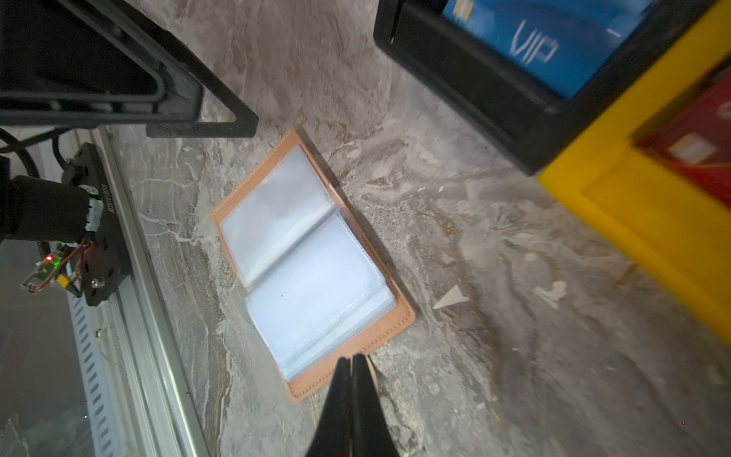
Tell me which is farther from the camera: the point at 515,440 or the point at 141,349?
the point at 141,349

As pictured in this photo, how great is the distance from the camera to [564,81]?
0.12 m

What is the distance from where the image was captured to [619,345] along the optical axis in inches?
4.69

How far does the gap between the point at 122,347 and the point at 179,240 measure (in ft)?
0.41

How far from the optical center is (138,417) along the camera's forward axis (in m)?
0.24

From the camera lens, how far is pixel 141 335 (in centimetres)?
25.5

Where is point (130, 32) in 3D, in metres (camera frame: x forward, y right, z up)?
(0.087, -0.074, 0.062)

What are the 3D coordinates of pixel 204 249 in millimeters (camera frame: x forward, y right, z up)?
(235, -133, -22)

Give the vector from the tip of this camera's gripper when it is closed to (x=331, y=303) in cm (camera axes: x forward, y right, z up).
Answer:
(7.0, -1.0, 0.3)

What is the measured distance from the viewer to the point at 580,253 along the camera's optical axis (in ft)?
0.42

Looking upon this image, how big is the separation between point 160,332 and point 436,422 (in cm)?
25.2

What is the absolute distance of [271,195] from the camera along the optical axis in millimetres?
193

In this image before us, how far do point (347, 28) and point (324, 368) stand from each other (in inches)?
9.42

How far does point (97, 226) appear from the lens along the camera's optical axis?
291 millimetres

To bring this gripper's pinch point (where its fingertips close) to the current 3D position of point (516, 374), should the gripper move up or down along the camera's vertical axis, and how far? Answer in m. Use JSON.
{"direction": "down", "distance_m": 0.023}

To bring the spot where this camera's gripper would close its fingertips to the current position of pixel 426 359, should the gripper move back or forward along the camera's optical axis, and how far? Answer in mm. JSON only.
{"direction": "forward", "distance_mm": 56}

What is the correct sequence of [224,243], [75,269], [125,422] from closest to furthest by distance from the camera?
[224,243]
[125,422]
[75,269]

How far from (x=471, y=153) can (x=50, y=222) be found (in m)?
0.39

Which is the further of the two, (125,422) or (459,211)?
(125,422)

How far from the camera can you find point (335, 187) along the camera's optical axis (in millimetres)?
189

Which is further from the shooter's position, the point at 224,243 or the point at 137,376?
the point at 137,376

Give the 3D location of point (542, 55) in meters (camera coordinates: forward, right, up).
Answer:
(0.123, 0.094, 0.077)

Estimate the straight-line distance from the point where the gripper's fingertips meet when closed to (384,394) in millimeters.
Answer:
82

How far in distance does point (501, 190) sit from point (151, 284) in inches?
12.51

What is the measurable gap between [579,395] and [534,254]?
0.06m

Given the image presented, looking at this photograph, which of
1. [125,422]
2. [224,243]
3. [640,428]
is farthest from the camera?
[125,422]

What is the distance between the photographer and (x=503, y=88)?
0.378ft
